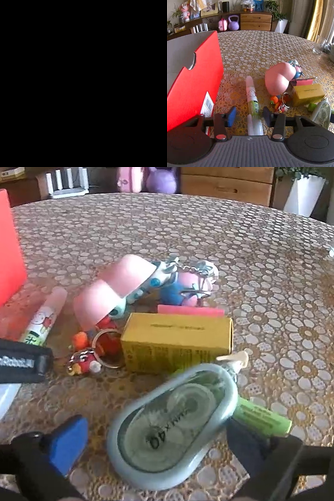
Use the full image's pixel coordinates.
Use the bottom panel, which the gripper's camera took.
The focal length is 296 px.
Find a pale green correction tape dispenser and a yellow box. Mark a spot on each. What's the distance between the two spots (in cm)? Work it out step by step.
Pale green correction tape dispenser: at (177, 426), depth ≈ 12.9 cm
Yellow box: at (179, 341), depth ≈ 17.9 cm
Difference across the image ≈ 4.0 cm
Depth difference = 17.9 − 12.9 = 5.0 cm
Total distance = √(difference across the image² + depth difference²) = √(4.0² + 5.0²) = 6.4 cm
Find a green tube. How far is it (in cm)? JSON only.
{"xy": [262, 418], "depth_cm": 16.0}
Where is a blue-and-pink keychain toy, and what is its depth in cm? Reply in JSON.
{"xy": [185, 277], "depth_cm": 23.4}
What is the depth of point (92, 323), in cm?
20.6
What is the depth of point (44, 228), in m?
0.404
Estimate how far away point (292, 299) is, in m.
0.270
